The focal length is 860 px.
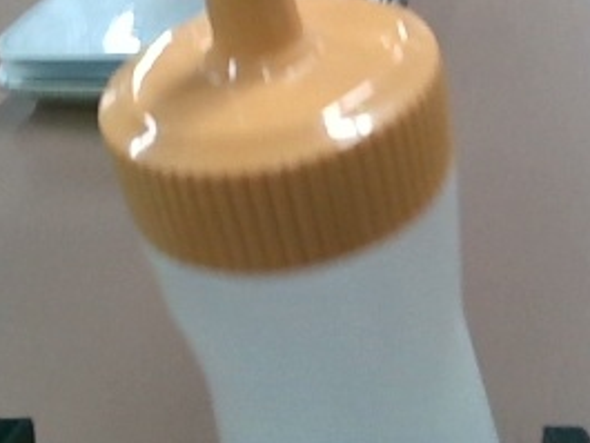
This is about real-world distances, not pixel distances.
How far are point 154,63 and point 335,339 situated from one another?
0.155 feet

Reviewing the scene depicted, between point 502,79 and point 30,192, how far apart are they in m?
0.23

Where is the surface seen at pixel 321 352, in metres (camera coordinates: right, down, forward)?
(0.004, 0.018, 0.124)

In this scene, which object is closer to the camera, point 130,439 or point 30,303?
point 130,439

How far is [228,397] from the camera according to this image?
140mm

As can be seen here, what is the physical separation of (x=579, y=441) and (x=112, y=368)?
0.20 m

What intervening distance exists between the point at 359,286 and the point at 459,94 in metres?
0.29

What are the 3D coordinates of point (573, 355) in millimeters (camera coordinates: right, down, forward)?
(88, 42, 273)

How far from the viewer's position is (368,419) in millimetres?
133

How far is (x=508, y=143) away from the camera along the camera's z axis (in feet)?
1.19

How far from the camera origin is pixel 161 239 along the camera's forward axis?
0.12 meters

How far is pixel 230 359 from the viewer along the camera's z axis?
0.428ft

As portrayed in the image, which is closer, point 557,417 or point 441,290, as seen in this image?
point 441,290

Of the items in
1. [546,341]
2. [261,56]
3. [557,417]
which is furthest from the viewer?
[546,341]

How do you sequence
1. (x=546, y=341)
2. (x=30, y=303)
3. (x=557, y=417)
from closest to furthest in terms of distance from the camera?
(x=557, y=417) < (x=546, y=341) < (x=30, y=303)

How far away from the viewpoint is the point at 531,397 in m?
0.26

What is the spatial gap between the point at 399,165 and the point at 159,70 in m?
0.04

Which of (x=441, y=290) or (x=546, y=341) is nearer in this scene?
(x=441, y=290)

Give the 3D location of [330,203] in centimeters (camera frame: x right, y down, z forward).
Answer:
(0.5, -0.2, 10.8)

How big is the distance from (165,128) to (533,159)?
26.3 cm

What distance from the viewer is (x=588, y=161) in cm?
34.2

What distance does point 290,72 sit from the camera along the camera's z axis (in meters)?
0.11

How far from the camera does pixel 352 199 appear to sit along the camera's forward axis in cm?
10.8
